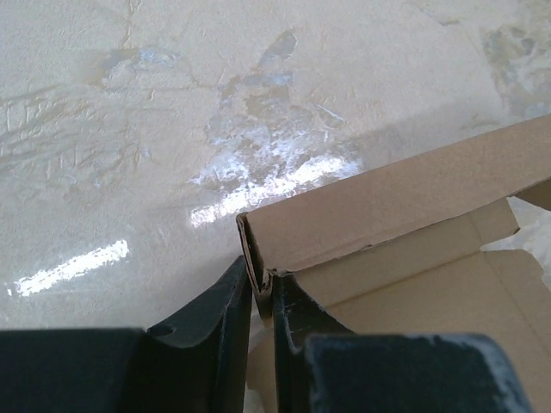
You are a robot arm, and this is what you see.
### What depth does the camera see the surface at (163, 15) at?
Approximately 19.8cm.

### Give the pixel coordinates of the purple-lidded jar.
Purple-lidded jar not found.

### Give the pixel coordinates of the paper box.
(387, 201)

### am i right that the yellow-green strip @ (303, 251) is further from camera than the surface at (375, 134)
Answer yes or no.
Yellow-green strip not visible.

